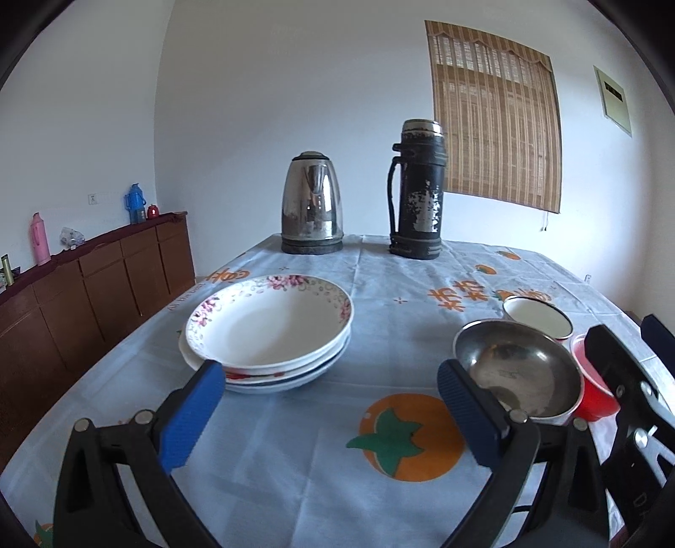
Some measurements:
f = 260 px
By what amount is the spot at pixel (x=221, y=213) deeper than the spot at pixel (x=177, y=395) (centimetres)?

195 centimetres

depth of the table seen at (x=295, y=485)
I need it in centimetres.

13 centimetres

Between the spot at pixel (x=329, y=468) and the spot at pixel (x=296, y=153), which is nearer the lens?

the spot at pixel (x=329, y=468)

Checking: how far is the spot at pixel (x=376, y=166) from my camera right now (centimetres)?

164 centimetres

what depth is the spot at pixel (x=372, y=103) at
I need it in centimetres.

146 centimetres

